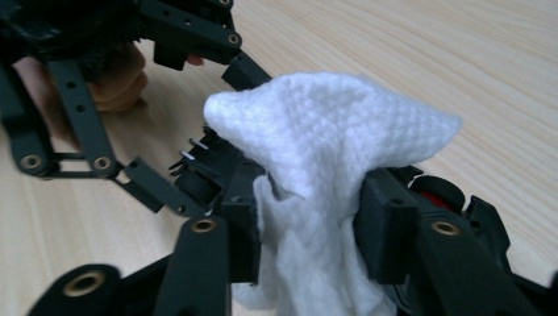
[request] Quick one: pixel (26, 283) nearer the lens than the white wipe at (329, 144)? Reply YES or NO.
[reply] NO.
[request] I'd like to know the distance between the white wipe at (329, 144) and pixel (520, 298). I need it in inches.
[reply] 2.1 inches.
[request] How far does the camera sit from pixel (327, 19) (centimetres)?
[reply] 24.9 centimetres.
